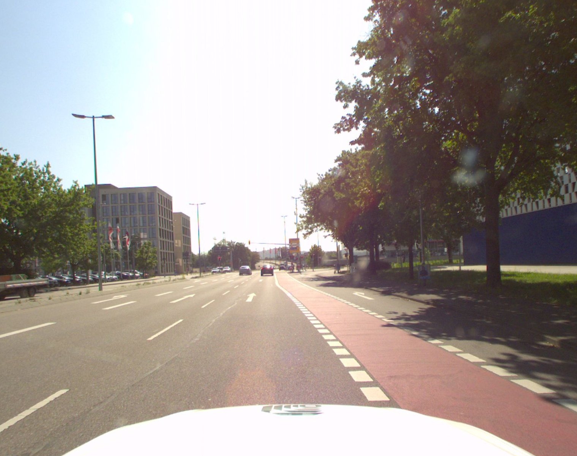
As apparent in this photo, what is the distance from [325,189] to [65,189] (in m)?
25.5

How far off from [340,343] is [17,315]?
35.9ft

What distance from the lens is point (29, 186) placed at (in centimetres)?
3525

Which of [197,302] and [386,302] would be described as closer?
[386,302]

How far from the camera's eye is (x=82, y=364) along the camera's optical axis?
18.6 feet

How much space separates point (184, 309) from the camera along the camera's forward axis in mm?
13145

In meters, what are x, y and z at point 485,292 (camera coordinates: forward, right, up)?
(15.55, 8.37, -2.74)

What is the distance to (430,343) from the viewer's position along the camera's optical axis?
268 inches

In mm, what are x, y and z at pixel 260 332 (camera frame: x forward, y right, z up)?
(8336, -665, -2396)

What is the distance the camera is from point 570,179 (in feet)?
96.8

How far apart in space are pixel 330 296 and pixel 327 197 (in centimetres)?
1780

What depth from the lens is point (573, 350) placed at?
6.11m

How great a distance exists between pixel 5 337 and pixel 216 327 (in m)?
4.61

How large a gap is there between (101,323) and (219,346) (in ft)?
16.6

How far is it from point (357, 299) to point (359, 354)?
31.7 ft

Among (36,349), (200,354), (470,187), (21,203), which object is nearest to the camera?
(200,354)

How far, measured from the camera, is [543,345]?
6583 millimetres

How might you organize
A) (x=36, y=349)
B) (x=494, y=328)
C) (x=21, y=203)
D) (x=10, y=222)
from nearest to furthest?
(x=36, y=349)
(x=494, y=328)
(x=10, y=222)
(x=21, y=203)

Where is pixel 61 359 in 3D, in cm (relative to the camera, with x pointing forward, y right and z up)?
(590, -377, -216)

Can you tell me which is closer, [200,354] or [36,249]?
[200,354]

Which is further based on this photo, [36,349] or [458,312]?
[458,312]

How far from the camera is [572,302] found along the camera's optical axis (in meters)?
11.1

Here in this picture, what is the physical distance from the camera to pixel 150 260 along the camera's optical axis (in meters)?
67.0
